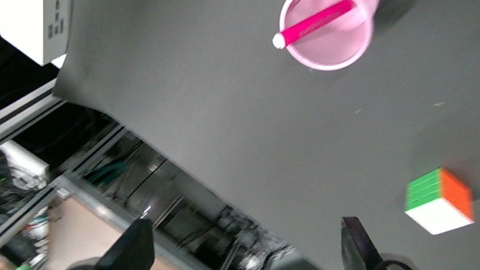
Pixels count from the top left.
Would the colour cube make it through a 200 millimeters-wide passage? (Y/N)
Y
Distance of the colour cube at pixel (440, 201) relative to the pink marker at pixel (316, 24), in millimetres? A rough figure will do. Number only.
302
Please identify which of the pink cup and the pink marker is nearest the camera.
pink marker
